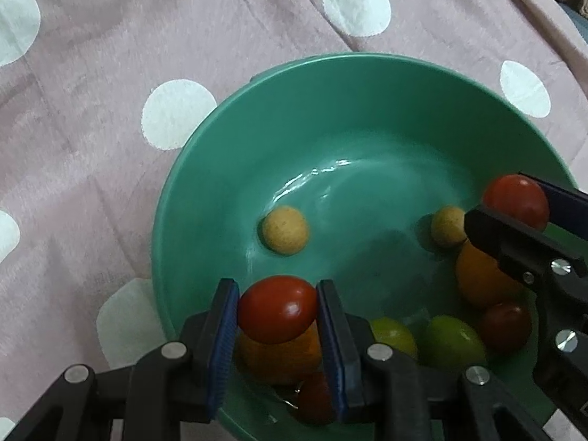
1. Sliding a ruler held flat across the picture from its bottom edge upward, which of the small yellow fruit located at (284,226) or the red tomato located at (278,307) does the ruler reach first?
the red tomato
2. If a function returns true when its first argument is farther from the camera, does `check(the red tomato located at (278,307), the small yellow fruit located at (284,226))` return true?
no
